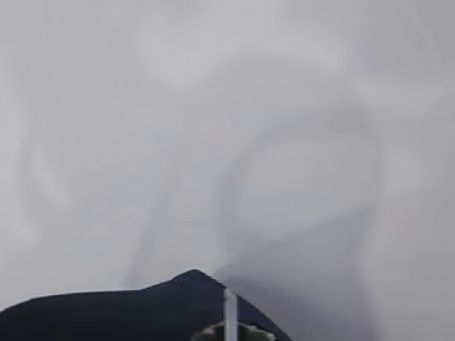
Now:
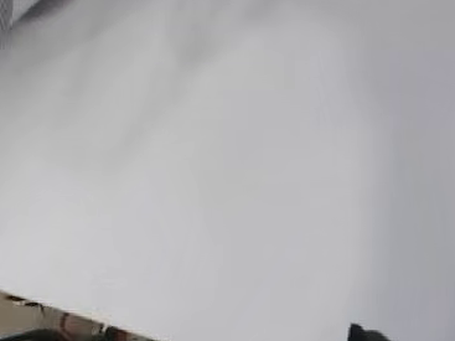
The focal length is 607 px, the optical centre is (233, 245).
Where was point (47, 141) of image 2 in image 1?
out of view
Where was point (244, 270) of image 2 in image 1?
out of view
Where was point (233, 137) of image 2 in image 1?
out of view
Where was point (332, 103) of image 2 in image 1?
out of view
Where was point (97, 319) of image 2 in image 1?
out of view
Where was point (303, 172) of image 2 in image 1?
out of view
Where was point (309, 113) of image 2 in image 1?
out of view
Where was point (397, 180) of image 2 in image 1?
out of view
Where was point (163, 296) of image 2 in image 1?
out of view
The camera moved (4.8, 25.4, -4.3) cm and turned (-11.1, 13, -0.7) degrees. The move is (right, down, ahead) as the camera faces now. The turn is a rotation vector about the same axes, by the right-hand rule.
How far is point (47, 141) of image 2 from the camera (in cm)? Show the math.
Match in image 1: out of view, so can't triangulate
Depth ≈ 39.1 cm
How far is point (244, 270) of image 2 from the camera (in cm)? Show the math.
Match in image 1: out of view, so can't triangulate
Depth ≈ 38.0 cm
